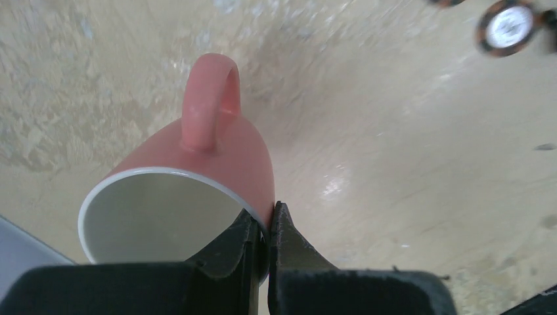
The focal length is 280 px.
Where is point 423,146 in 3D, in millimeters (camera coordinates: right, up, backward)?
(122, 12, -245)

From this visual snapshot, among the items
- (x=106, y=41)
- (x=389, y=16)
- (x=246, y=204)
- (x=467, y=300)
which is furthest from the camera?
(x=467, y=300)

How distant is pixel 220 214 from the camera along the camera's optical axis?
0.176 m

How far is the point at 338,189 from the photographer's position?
0.878ft

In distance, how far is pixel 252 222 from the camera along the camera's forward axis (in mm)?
108

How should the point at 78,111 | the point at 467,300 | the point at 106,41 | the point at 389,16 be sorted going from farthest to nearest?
the point at 467,300 → the point at 78,111 → the point at 106,41 → the point at 389,16

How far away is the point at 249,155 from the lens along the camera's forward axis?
13.2cm

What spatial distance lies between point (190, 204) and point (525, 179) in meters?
0.283

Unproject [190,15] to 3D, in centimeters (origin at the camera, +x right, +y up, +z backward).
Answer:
(-7.3, 11.5, -22.2)

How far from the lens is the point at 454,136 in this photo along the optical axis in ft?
0.786

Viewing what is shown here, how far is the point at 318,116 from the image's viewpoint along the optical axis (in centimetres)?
24.3

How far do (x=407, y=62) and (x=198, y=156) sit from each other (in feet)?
0.618

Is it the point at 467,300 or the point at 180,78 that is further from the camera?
the point at 467,300

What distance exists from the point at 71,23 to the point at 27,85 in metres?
0.078

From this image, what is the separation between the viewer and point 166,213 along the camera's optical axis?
0.160m

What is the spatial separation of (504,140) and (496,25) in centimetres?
9.3

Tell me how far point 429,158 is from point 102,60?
0.976 ft

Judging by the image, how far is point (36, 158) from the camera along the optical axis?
0.933 feet

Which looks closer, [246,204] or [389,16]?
[246,204]

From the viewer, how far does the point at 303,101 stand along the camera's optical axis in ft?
0.786

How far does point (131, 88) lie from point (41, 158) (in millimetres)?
132

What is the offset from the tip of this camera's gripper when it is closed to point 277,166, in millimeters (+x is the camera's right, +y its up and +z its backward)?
(3, 18, -116)

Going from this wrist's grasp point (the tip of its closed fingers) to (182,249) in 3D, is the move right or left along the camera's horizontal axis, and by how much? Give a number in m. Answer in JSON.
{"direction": "left", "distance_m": 0.050}

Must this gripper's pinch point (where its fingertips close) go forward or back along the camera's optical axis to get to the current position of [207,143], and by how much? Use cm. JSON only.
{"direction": "back", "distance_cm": 3.9}

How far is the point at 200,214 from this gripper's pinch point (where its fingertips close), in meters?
0.049

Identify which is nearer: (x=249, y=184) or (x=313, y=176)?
(x=249, y=184)

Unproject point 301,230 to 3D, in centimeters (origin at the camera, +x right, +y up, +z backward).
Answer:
(1.9, -7.2, -28.9)
